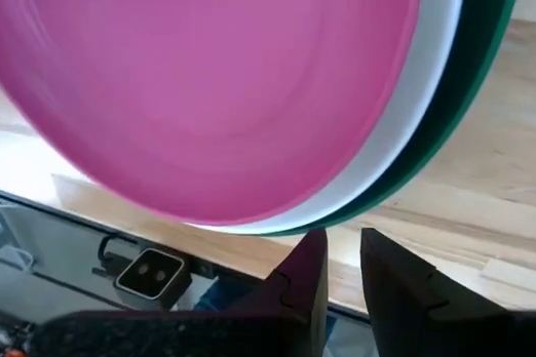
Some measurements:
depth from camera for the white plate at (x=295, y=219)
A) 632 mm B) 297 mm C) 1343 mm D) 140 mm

D)

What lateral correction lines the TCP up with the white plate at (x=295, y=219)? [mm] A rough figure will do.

left by 18 mm

